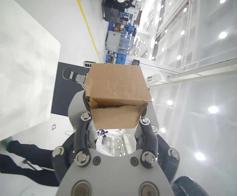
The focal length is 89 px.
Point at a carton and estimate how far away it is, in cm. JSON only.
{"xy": [117, 87], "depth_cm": 10.5}
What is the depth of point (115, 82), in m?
0.111
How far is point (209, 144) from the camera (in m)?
4.742
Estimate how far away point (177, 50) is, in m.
6.793
